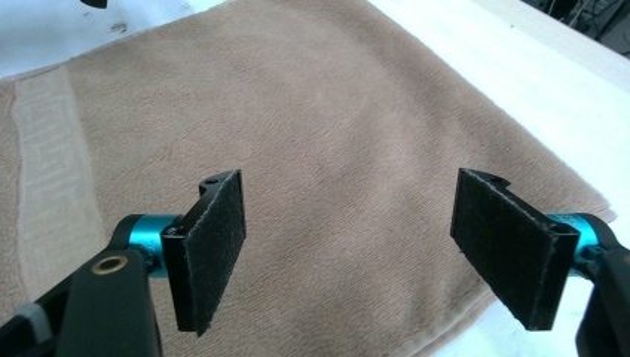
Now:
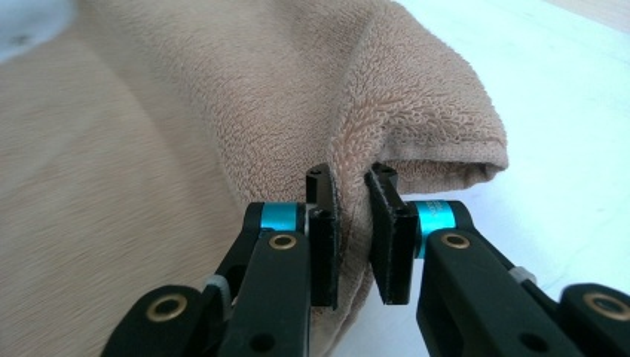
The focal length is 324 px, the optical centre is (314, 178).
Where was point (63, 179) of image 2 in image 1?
[169, 162]
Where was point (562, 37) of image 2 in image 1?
[607, 107]
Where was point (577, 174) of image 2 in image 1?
[619, 223]
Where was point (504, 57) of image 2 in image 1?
[558, 116]
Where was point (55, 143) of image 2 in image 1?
[160, 129]
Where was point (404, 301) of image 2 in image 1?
on the gripper
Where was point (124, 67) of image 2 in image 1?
[219, 70]
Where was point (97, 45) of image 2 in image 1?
[192, 45]
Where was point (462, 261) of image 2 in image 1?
on the gripper
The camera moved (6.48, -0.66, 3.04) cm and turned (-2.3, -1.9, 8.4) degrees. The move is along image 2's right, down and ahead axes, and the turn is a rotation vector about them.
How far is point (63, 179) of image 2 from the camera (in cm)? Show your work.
In image 1: (169, 162)
Lens distortion: small
With the camera's turn undone = (169, 162) rotated by (2.3, 1.9, -8.4) degrees = (180, 170)
Parallax in x = 180 − 63 = 117 px
Pixels from centre = 180 − 314 = -134 px
Depth = (focal length × move right − pixels from centre × move ahead) / parallax = (324 × 6.48 − (-134) × 3.04) / 117 = (2099.52 − (-407.36)) / 117 = 2506.88 / 117 = 21.4 cm
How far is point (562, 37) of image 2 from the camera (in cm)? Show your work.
In image 1: (607, 107)
Lens distortion: small
With the camera's turn undone = (607, 107) rotated by (2.3, 1.9, -8.4) degrees = (616, 46)
Parallax in x = 616 − 562 = 54 px
Pixels from centre = 616 − 314 = 302 px
Depth = (focal length × move right − pixels from centre × move ahead) / parallax = (324 × 6.48 − 302 × 3.04) / 54 = (2099.52 − 918.08) / 54 = 1181.44 / 54 = 21.9 cm
